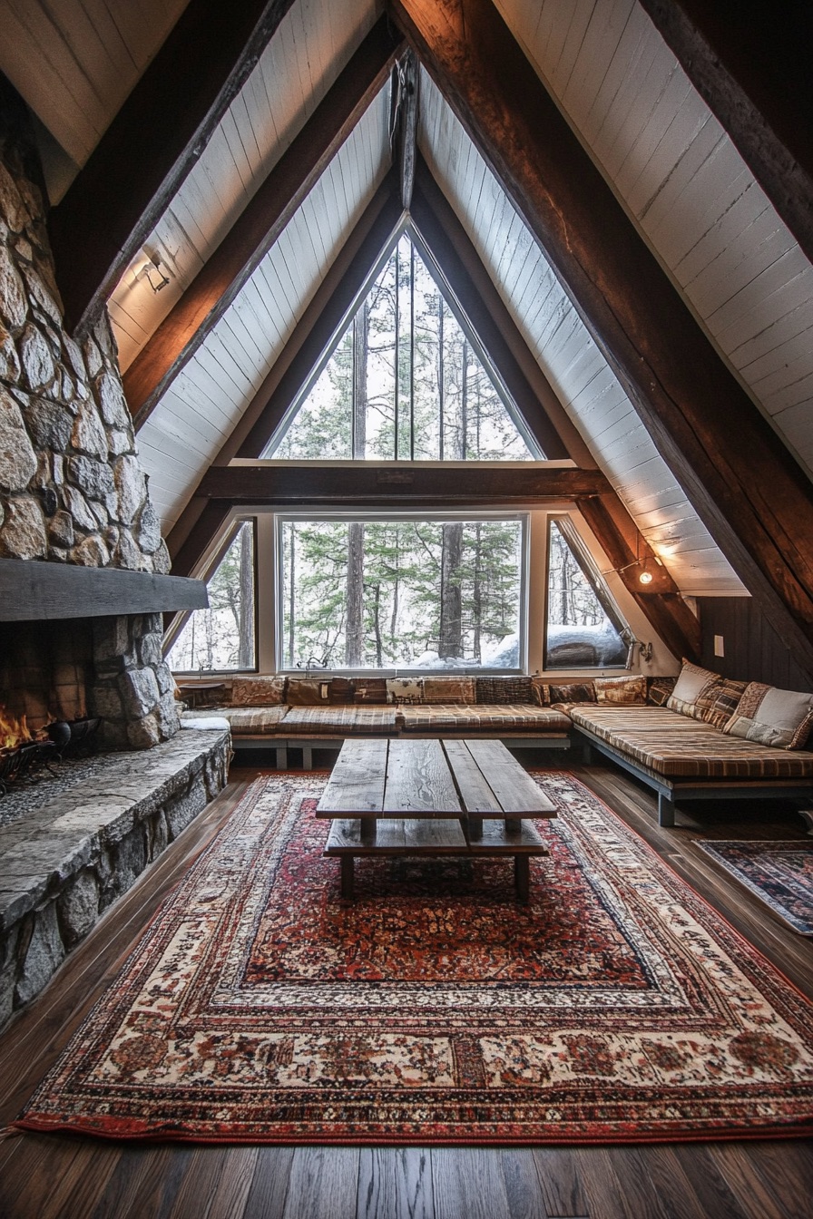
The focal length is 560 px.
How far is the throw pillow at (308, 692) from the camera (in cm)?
508.2
